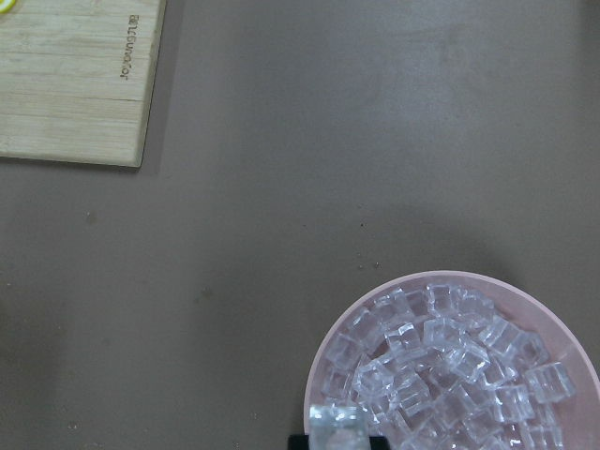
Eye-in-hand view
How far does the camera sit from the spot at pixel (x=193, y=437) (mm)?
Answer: approximately 404 mm
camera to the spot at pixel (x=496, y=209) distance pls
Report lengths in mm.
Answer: approximately 401 mm
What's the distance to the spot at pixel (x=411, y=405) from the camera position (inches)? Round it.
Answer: approximately 14 in
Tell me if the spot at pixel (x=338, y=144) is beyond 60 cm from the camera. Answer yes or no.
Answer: no
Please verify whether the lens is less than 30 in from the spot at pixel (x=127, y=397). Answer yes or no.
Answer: yes
